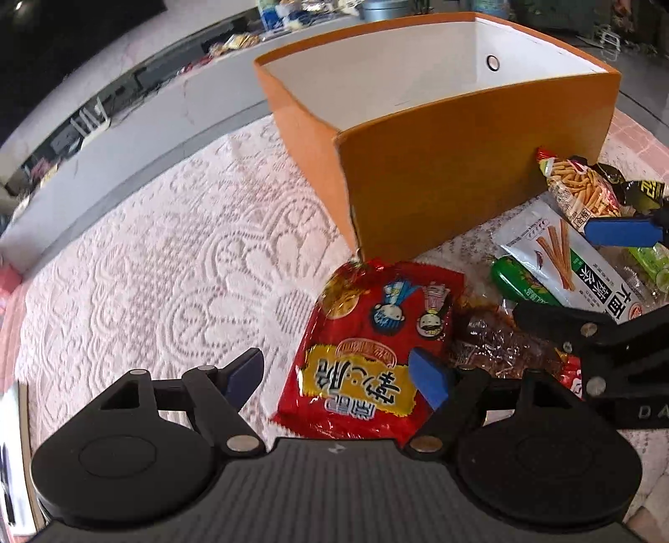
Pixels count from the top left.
camera range gap the spot at pixel (176, 310) over the spot at pixel (542, 460) (millimeters) = 194
the spot at pixel (317, 29) or the spot at pixel (246, 454) nearer camera = spot at pixel (246, 454)
straight-line distance the spot at pixel (201, 92) to the spot at pixel (520, 289) (millimeters) = 1550
the spot at pixel (131, 263) depth estimate (millimeters) = 290
the spot at pixel (542, 460) → the spot at pixel (317, 29) length (millimeters) = 1688
farther target (the spot at pixel (520, 289), the spot at pixel (201, 92)) = spot at pixel (201, 92)
the spot at pixel (246, 454) → the spot at pixel (176, 310) length (millimeters) = 218
